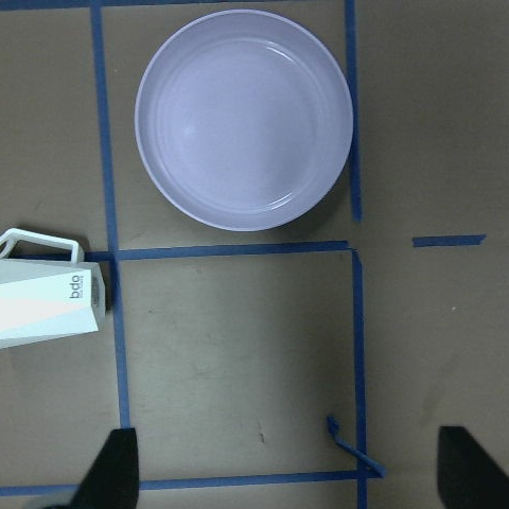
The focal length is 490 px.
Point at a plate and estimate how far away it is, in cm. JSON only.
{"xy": [243, 116], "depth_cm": 47.0}
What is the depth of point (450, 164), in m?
0.483
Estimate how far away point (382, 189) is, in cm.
48.3
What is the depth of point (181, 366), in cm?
49.5
